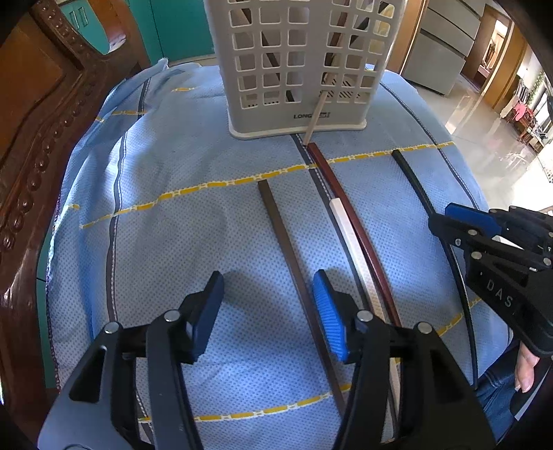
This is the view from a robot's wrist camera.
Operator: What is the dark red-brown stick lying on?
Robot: A blue cloth
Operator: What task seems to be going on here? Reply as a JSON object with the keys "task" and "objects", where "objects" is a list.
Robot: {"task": "picking up sticks, perhaps to put them in the basket", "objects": ["sticks", "basket"]}
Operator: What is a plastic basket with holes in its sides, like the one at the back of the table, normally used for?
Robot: It is normally used for holding and storing small items.
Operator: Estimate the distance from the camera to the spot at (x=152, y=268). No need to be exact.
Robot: Estimated at 5 inches.
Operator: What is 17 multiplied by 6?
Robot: 102
